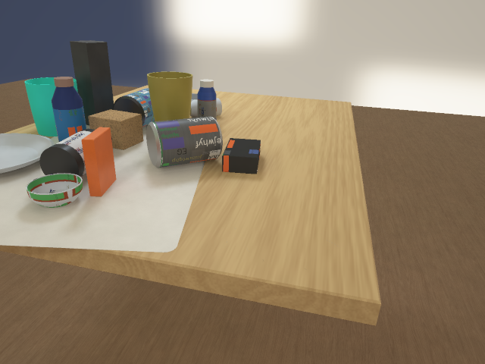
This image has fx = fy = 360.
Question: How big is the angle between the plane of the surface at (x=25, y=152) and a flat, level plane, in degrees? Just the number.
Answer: 0

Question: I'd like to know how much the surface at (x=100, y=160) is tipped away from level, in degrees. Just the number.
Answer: 89

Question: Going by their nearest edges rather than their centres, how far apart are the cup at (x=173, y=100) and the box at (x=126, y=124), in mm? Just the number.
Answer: 26

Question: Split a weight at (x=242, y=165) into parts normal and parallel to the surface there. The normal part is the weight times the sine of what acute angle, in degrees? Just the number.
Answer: 0

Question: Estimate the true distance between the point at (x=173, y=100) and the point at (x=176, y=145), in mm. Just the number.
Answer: 119

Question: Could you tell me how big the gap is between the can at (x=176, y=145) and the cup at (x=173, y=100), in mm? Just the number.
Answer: 37

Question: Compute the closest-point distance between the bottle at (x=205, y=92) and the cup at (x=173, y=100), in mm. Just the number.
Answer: 98

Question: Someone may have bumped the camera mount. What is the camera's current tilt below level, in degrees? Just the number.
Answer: 24

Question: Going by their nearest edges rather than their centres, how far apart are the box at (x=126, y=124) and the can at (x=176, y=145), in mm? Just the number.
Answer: 69

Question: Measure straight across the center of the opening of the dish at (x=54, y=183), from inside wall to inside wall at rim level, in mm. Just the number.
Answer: 63

